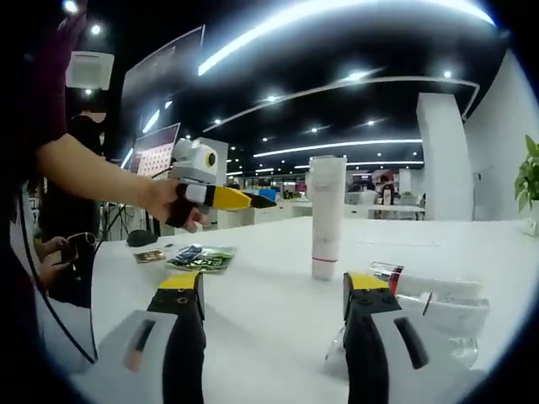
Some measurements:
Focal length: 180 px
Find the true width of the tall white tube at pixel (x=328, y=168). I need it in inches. 2 in
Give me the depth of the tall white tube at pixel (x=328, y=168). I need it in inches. 10 in
